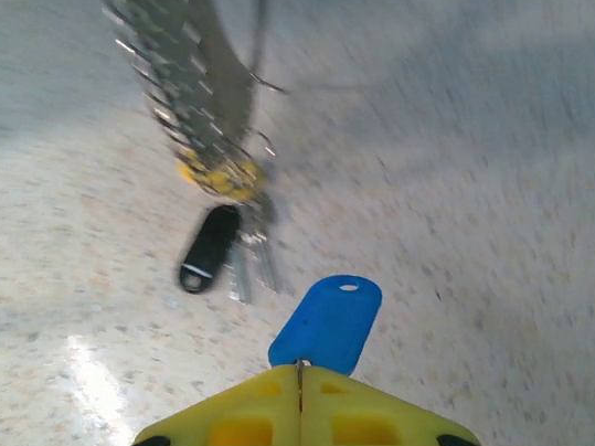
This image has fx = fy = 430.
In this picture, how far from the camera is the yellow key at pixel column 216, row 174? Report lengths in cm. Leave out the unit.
19.8

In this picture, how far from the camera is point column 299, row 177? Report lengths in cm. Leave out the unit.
22.9

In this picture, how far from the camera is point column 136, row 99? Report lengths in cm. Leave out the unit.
26.2

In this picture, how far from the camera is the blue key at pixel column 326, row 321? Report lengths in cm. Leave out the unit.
11.2

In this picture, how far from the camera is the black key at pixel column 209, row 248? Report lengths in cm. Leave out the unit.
21.6

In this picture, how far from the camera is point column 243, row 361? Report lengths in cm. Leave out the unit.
20.1

